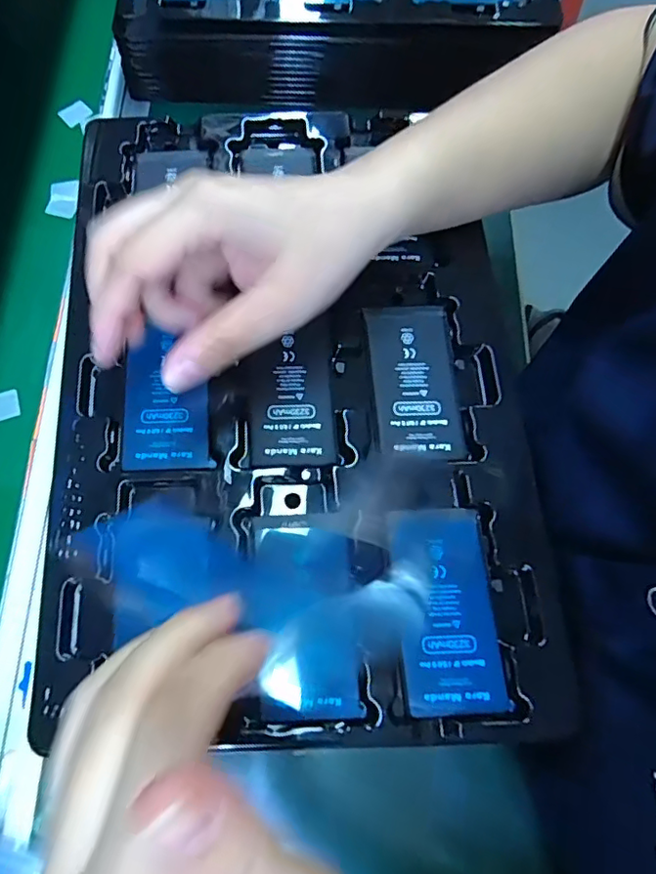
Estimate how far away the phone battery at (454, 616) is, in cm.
25.1
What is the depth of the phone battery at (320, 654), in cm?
24.9
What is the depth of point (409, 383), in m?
0.286
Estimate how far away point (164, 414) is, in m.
0.282
